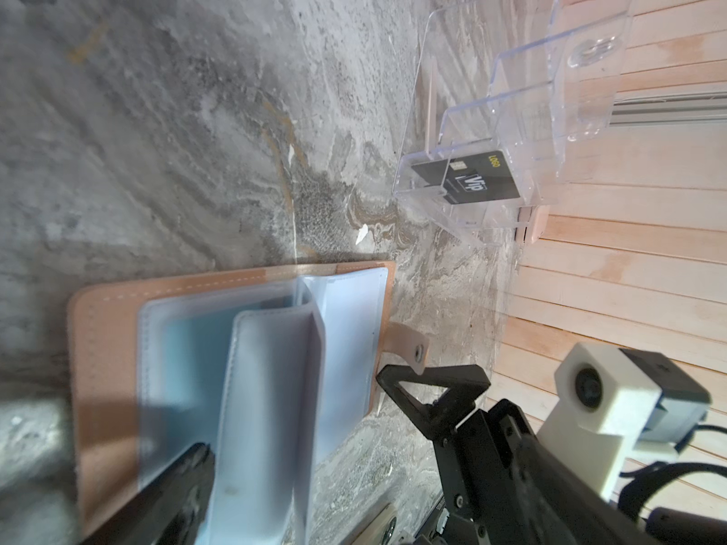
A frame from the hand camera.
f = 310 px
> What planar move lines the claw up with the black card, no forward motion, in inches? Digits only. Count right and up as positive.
(3.1, 2.0)
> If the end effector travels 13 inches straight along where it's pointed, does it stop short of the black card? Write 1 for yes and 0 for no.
0
